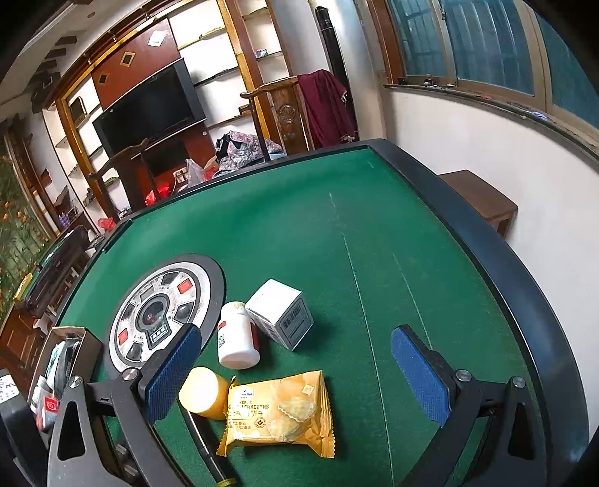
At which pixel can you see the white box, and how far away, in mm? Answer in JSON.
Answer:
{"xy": [281, 313], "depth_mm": 164}

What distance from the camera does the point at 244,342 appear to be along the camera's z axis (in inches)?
6.77

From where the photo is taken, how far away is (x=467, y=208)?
25.2 cm

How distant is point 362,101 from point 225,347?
187.1 cm

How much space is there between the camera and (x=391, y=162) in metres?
0.400

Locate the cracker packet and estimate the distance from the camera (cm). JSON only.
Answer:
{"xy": [281, 408], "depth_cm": 12.9}

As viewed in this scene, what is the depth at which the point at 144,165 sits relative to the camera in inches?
41.26

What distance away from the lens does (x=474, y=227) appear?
0.222m

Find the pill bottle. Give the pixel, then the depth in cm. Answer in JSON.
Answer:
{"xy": [238, 335], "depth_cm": 17.5}

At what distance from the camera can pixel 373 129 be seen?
5.189 ft

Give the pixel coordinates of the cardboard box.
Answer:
(88, 345)

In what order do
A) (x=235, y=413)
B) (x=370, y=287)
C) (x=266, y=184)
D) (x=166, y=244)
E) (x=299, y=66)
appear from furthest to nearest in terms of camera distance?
(x=299, y=66)
(x=266, y=184)
(x=166, y=244)
(x=370, y=287)
(x=235, y=413)

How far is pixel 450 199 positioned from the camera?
27.3 centimetres

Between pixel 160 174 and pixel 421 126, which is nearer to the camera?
pixel 421 126

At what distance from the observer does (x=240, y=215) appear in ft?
1.304

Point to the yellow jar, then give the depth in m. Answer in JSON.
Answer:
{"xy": [204, 392], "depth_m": 0.143}

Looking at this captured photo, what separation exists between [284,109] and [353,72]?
80.4 cm

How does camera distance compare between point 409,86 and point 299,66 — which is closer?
point 409,86

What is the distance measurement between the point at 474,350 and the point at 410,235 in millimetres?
157

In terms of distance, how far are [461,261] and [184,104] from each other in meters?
2.261

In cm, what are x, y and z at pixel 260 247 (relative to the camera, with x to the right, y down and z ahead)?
(-4.8, -1.4, 31.1)

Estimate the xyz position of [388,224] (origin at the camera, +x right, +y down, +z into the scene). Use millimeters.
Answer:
(120, -44, 279)
